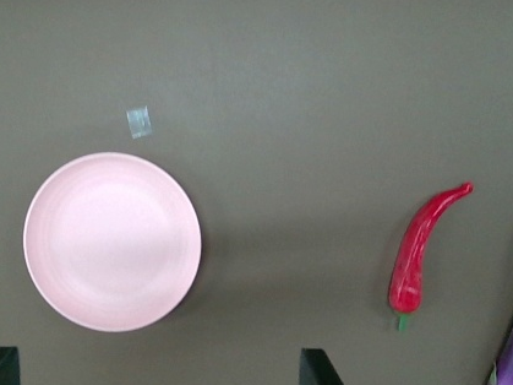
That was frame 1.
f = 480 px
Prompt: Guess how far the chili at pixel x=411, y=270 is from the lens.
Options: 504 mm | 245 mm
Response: 504 mm

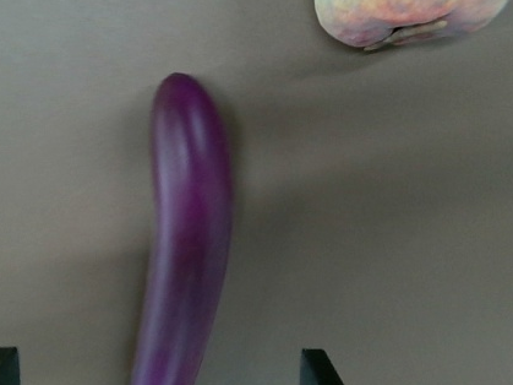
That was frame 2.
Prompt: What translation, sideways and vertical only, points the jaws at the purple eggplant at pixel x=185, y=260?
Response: Right: 7 mm, then up: 15 mm

